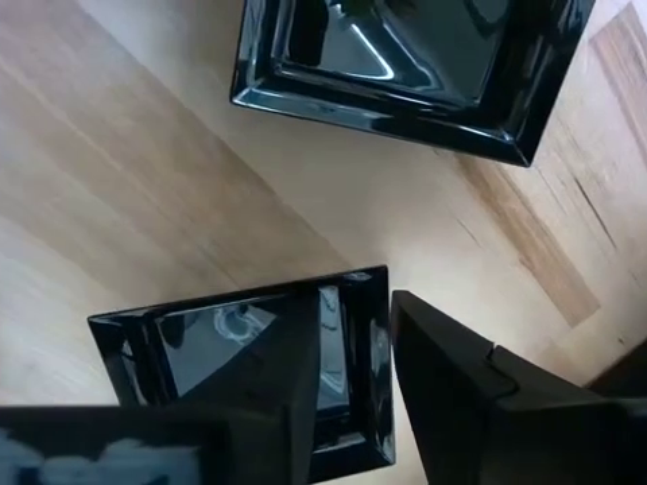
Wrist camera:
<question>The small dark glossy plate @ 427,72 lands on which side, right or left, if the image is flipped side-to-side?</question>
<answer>Left.</answer>
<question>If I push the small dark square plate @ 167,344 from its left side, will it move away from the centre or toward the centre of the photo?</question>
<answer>Toward the centre.</answer>
